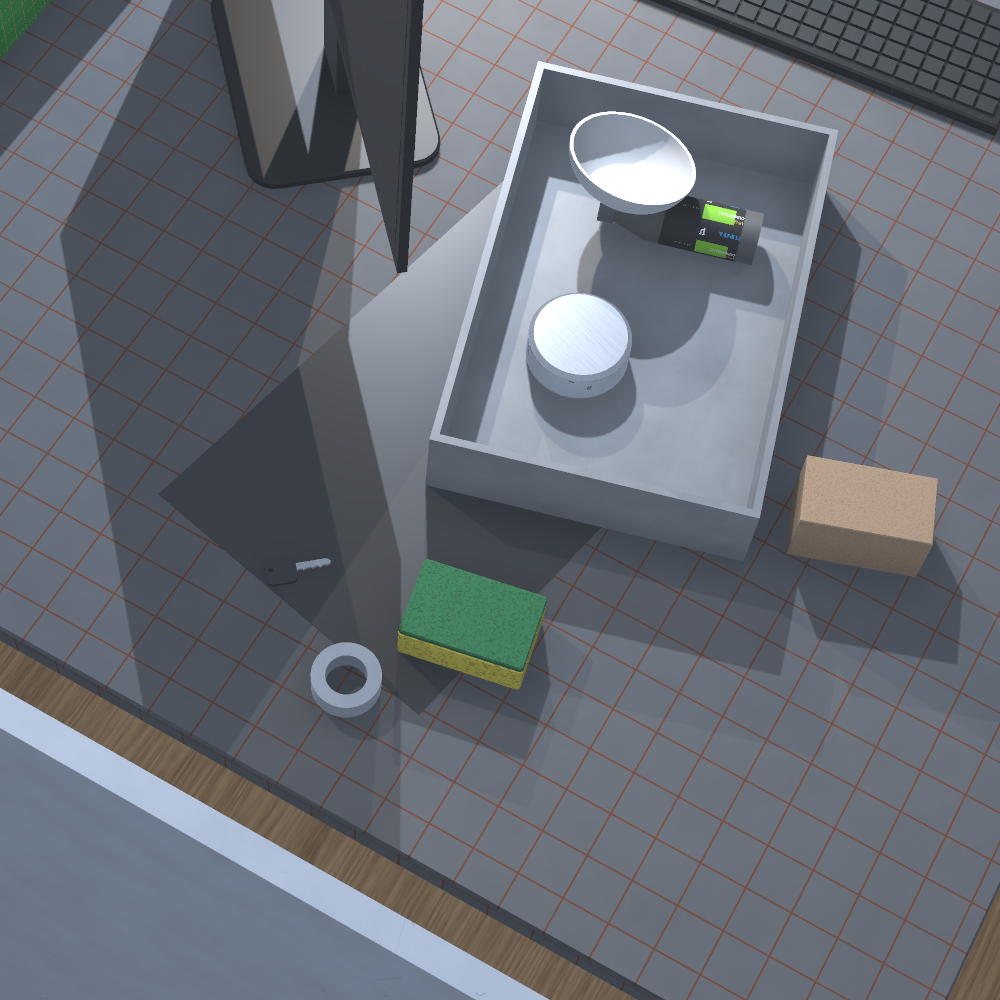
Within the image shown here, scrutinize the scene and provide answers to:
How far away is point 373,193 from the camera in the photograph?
1931 mm

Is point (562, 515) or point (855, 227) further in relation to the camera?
point (855, 227)

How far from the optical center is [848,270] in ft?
6.33

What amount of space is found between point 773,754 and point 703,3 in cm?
71.5

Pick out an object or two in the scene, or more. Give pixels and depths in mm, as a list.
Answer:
- box [862, 516]: 1751 mm

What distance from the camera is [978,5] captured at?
2.06 m

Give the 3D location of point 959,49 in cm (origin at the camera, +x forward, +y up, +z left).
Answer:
(203.0, 40.5, -41.3)

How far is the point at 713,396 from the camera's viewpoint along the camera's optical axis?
1856 mm

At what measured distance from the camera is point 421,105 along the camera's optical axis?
196.5 centimetres

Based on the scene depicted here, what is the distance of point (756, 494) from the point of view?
173.4cm

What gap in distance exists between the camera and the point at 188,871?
1307 millimetres

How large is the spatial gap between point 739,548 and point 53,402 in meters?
0.56

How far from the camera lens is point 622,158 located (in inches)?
75.02

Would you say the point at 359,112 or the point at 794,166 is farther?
the point at 794,166

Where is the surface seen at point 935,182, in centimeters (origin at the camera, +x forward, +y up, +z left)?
(197.8, 27.8, -38.1)

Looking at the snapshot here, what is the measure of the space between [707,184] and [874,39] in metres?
0.22

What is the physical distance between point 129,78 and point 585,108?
1.307ft
